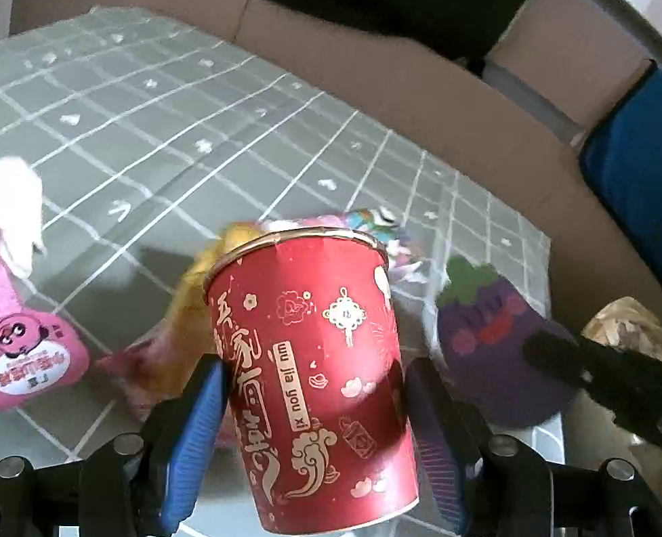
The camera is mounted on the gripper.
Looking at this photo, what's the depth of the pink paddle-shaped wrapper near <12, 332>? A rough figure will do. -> Roughly 5 in
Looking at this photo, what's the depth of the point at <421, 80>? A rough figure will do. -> Roughly 17 in
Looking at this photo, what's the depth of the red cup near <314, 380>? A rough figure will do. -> Roughly 4 in
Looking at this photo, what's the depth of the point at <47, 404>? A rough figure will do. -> Roughly 5 in
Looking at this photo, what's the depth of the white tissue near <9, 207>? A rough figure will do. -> Roughly 6 in
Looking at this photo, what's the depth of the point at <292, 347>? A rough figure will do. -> Roughly 4 in
